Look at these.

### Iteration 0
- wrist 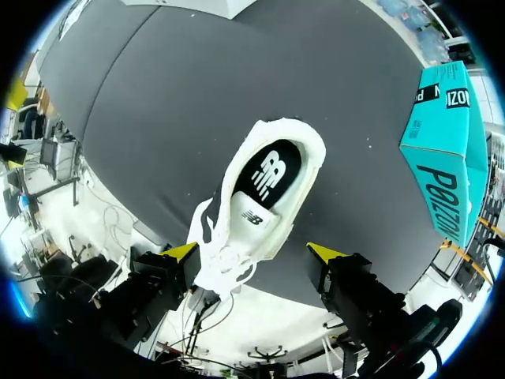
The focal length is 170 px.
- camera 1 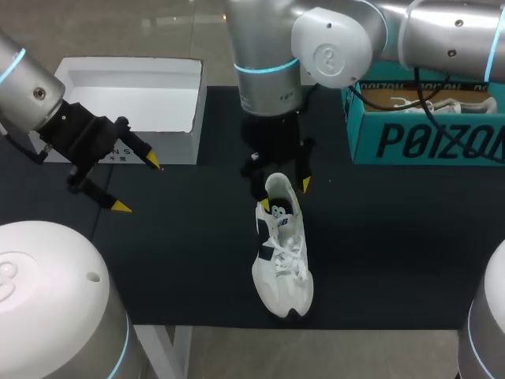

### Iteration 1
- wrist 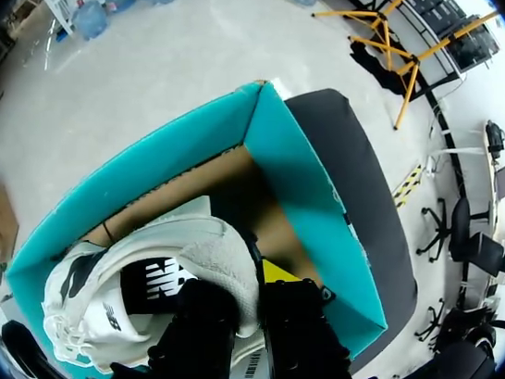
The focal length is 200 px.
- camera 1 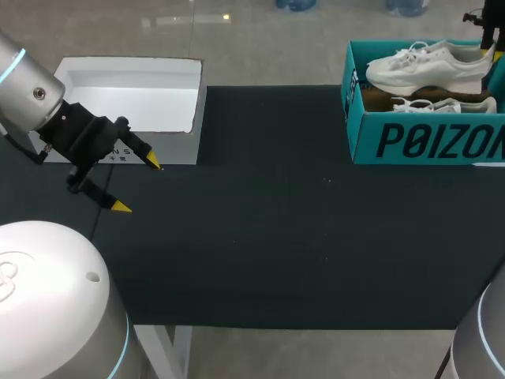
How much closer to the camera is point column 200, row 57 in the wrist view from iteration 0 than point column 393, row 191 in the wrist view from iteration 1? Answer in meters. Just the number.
1.070

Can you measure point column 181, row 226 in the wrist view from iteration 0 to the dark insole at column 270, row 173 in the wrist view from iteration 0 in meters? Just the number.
0.183

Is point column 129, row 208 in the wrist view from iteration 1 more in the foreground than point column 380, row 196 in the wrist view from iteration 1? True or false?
true

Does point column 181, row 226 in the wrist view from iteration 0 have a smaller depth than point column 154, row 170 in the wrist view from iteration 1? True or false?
false

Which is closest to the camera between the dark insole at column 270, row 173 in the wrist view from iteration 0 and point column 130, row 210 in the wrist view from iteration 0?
dark insole at column 270, row 173 in the wrist view from iteration 0

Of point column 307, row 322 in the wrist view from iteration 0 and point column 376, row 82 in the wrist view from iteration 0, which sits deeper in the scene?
point column 307, row 322 in the wrist view from iteration 0

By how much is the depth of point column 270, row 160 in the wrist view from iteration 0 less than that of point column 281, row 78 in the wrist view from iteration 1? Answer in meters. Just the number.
0.971

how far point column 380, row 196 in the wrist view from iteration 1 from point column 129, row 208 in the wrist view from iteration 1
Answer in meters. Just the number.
0.439

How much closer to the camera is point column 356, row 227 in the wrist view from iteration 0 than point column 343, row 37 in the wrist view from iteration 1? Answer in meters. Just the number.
1.042

